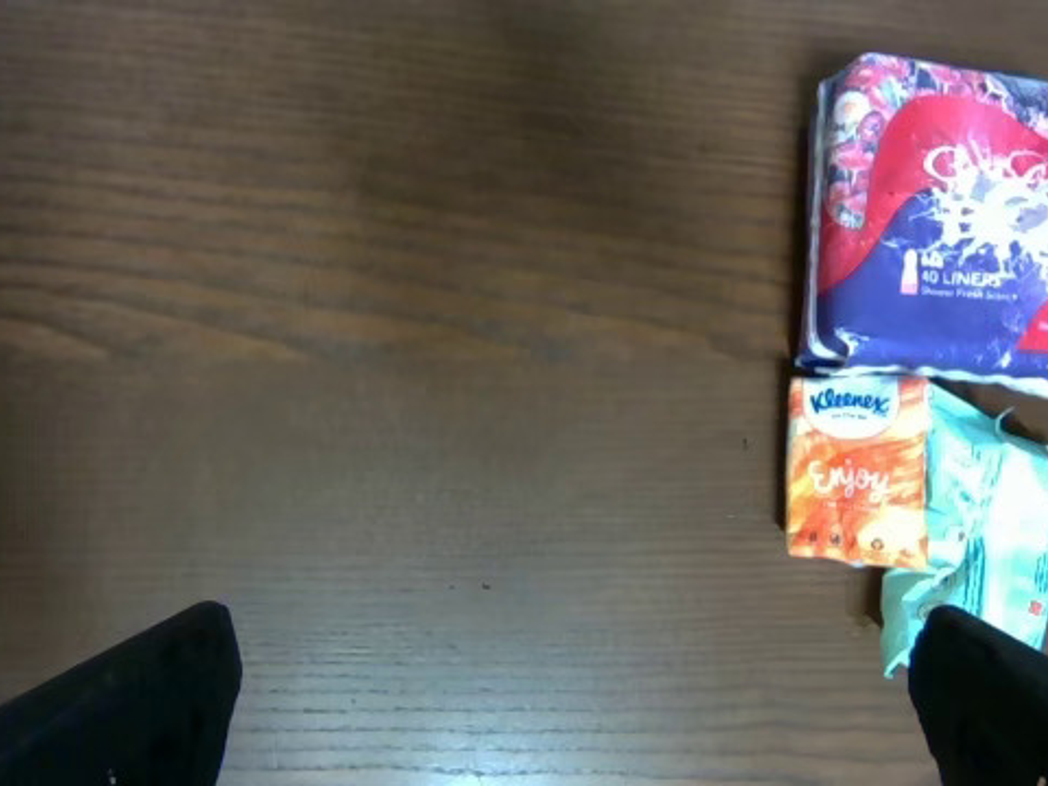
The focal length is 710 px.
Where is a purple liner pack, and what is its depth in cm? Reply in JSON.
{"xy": [970, 219], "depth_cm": 26.4}
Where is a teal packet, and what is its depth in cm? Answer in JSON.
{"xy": [998, 477], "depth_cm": 28.6}
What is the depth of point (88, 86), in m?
0.277
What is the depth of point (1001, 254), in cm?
26.5
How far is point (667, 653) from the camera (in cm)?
29.5
